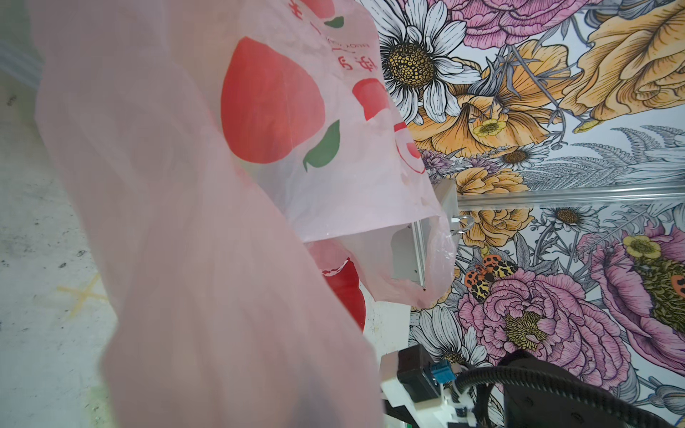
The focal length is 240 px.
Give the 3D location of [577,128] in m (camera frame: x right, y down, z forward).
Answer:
(0.542, -0.161, 0.532)

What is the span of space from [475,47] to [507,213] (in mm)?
586

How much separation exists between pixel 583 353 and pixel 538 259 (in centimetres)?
22.8

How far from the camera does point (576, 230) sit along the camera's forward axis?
2.286 ft

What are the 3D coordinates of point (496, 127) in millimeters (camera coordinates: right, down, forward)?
(387, -175, 571)

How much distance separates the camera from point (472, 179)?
77.4 cm

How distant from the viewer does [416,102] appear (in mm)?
549

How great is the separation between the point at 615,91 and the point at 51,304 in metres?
0.819

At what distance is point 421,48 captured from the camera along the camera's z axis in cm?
44.2

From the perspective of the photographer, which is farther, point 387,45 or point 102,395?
point 387,45

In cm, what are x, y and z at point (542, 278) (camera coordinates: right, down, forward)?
(60.8, 19.6, 69.8)

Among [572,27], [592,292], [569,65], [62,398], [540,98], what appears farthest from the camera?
[592,292]

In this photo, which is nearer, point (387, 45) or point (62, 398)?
point (62, 398)

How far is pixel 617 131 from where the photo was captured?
518 millimetres

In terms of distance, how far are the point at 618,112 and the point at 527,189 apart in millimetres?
315

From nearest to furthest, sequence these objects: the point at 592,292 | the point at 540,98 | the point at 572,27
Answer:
the point at 572,27 → the point at 540,98 → the point at 592,292

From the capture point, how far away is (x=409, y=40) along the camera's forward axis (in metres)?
0.435

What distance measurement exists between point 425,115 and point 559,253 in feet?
1.842

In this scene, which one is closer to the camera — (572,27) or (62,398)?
(62,398)

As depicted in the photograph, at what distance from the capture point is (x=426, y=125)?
60.5 cm

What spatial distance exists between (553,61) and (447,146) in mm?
265

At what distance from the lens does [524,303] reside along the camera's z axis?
2.286 feet

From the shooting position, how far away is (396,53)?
0.460 meters
